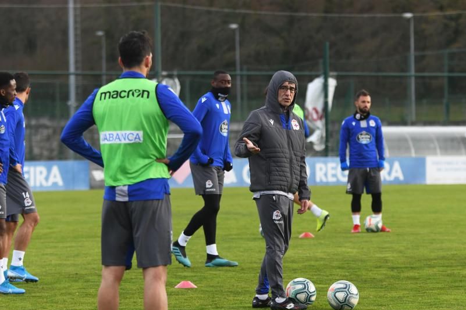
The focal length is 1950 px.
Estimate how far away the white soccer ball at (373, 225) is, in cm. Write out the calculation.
Edges: (364, 224), (382, 224)
Real span ≈ 29.2 cm
Apparent span = 382 - 364 = 18 px
Depth = focal length × real span / apparent span = 1950 × 29.2 / 18 = 3163.3 cm
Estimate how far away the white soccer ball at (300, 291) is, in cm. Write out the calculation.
Edges: (285, 291), (316, 291)
Real span ≈ 27.4 cm
Apparent span = 316 - 285 = 31 px
Depth = focal length × real span / apparent span = 1950 × 27.4 / 31 = 1723.5 cm
